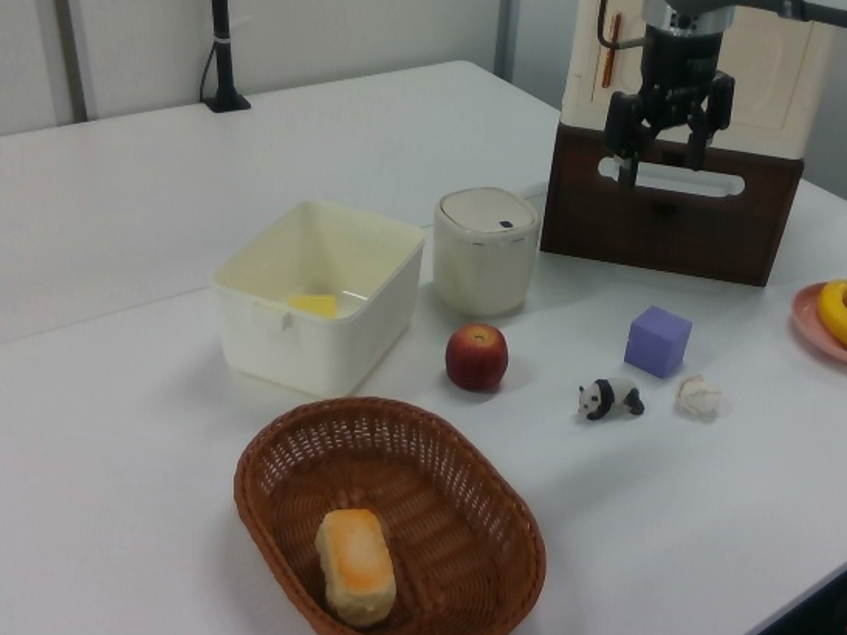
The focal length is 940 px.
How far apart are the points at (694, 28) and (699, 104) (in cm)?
10.0
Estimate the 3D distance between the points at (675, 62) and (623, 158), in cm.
11.4
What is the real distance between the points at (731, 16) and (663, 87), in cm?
9.1
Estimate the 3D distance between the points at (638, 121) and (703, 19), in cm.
13.3
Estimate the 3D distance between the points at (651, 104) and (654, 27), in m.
0.075
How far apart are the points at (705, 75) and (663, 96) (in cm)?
4.6
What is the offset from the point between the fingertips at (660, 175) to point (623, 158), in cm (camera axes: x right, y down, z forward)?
-4.6, -1.2, -4.2
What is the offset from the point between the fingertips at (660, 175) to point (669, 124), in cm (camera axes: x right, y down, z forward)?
0.0, -4.6, -5.0
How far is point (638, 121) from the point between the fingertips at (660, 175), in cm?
7.3
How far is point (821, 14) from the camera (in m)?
0.675
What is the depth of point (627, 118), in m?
0.931
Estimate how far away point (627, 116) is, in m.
0.930
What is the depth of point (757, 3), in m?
0.707
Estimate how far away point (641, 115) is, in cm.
97.1
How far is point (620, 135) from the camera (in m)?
0.940
